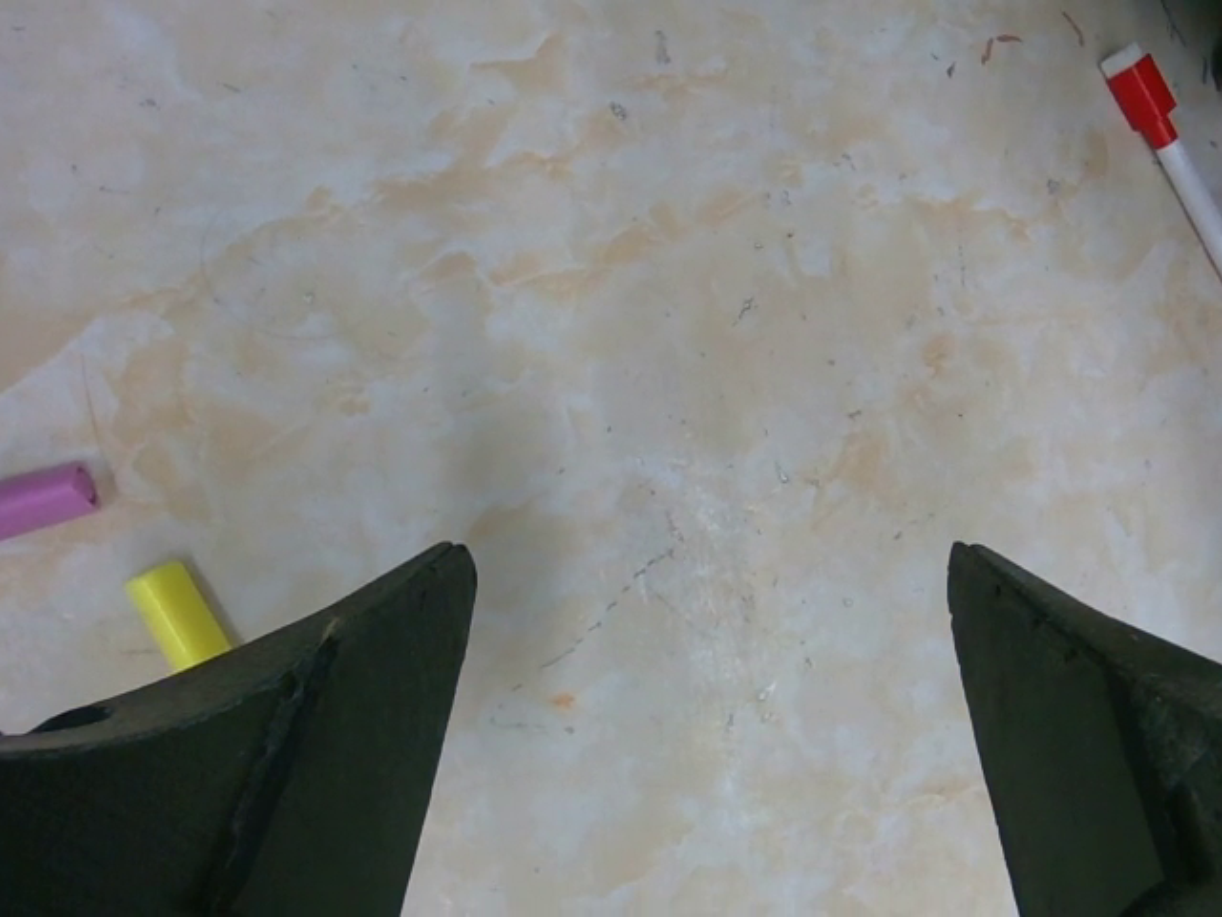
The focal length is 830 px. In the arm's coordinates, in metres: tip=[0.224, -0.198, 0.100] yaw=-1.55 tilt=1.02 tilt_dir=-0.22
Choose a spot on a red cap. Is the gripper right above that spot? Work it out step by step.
Red cap: at (1131, 71)
Going straight down, the gripper lands at: (592, 558)
Gap right in the image ≈ 0.199 m
Gap up in the image ≈ 0.181 m
Image right, in the arm's axes = (cos(yaw), sin(yaw)) = (cos(-1.55), sin(-1.55)) = (0.021, -1.000)
Image up, in the arm's axes = (-sin(yaw), cos(yaw)) = (1.000, 0.021)
Move = gap right × image right + gap up × image up = 0.199 × (0.021, -1.000) + 0.181 × (1.000, 0.021) = (0.185, -0.195) m
New position = tip + move = (0.224, -0.198) + (0.185, -0.195) = (0.409, -0.393) m
Distance to move = √(0.185² + (-0.195)²) = 0.269 m
Lined up (within 0.02 m)? 0.269 ≥ 0.02, so no
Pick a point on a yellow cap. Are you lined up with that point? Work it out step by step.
Yellow cap: at (180, 621)
Going straight down, the gripper lands at: (592, 558)
Gap right in the image ≈ -0.098 m
Gap up in the image ≈ -0.014 m
Image right, in the arm's axes = (cos(yaw), sin(yaw)) = (cos(-1.55), sin(-1.55)) = (0.021, -1.000)
Image up, in the arm's axes = (-sin(yaw), cos(yaw)) = (1.000, 0.021)
Move = gap right × image right + gap up × image up = -0.098 × (0.021, -1.000) + (-0.014) × (1.000, 0.021) = (-0.016, 0.098) m
New position = tip + move = (0.224, -0.198) + (-0.016, 0.098) = (0.208, -0.100) m
Distance to move = √((-0.016)² + 0.098²) = 0.099 m
Lined up (within 0.02 m)? 0.099 ≥ 0.02, so no
